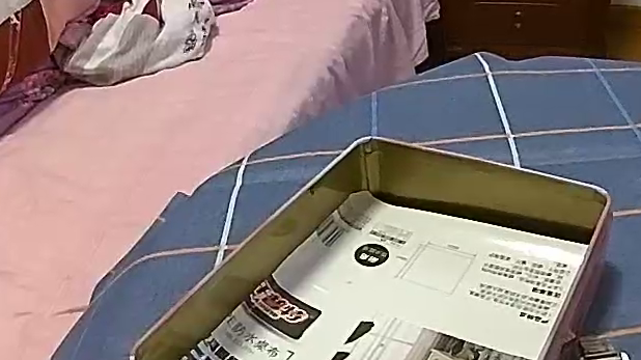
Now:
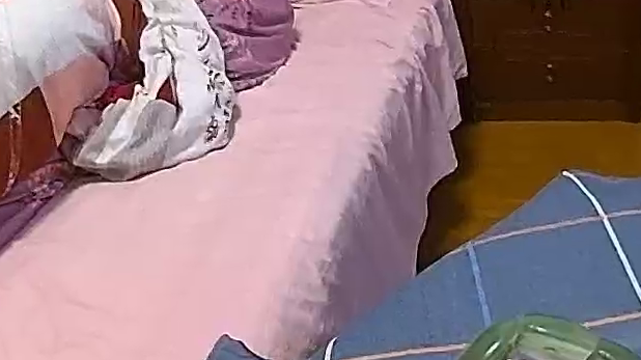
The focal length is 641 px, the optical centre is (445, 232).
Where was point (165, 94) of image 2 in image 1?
[150, 10]
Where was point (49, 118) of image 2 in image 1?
[45, 27]
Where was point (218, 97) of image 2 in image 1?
[197, 14]
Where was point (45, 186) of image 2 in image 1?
[37, 89]
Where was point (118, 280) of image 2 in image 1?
[95, 159]
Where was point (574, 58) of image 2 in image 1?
[542, 6]
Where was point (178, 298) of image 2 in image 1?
[146, 170]
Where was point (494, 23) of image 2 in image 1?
out of view
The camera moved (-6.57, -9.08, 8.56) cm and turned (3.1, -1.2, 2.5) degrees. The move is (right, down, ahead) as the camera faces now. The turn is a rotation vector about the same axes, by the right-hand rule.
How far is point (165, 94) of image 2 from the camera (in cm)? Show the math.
Match in image 1: (150, 10)
Lens distortion: too large to triangulate
Depth: about 91.0 cm
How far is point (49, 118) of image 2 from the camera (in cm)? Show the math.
Match in image 1: (45, 27)
Lens distortion: too large to triangulate
Depth: about 78.7 cm
